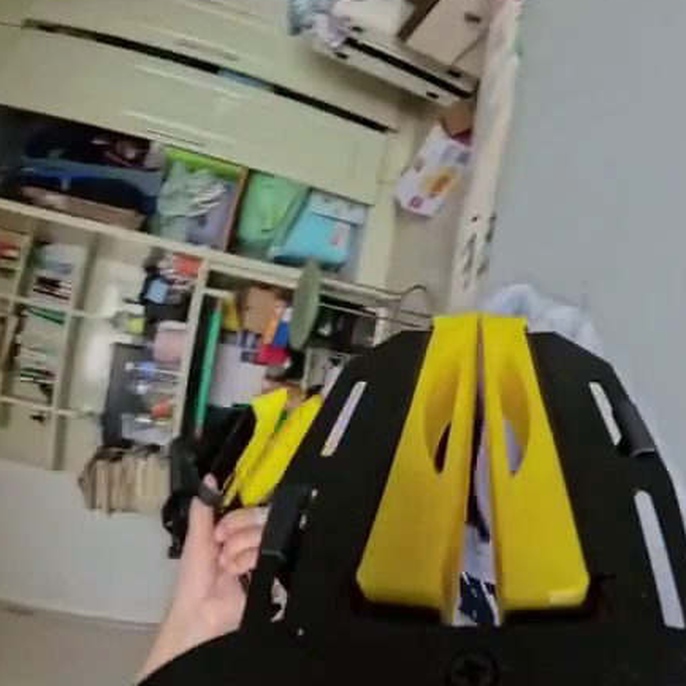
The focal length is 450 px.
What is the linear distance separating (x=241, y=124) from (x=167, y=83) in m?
0.55

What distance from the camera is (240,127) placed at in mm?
2583

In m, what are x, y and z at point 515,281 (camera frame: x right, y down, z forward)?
(0.244, -0.090, 0.604)

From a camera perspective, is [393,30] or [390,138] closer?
[393,30]

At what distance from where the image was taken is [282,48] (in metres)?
2.55

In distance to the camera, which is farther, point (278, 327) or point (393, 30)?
point (278, 327)

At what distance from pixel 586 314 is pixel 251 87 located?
2776 mm

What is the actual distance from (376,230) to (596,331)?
2.48 meters

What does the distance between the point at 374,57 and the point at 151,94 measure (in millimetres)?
1402

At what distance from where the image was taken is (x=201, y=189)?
260.2cm

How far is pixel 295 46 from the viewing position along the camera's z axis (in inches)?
100.95

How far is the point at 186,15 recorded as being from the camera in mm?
2407

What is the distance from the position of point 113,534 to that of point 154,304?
5.333 ft

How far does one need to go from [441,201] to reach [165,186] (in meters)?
1.63

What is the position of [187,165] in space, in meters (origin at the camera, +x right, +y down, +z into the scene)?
(-0.980, -1.030, 2.587)

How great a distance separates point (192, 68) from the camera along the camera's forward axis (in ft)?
8.13

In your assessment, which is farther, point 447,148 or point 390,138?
point 390,138

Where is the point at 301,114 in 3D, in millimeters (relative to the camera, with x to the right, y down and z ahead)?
(-326, -1418, 2680)

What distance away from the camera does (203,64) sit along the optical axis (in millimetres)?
2497

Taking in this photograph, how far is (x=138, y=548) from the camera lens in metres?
3.00

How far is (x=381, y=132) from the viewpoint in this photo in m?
2.84
